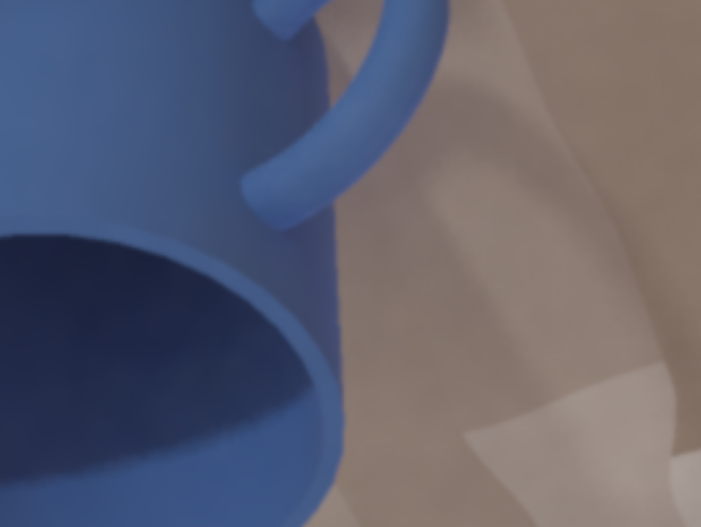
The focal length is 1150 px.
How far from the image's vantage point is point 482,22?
0.24 meters

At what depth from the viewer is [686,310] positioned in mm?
297

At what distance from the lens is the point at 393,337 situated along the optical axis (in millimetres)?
300

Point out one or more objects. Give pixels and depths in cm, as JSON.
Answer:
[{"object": "mug", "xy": [103, 348], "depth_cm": 23.6}]

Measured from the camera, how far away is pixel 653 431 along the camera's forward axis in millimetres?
325

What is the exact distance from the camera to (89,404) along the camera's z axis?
0.22 meters
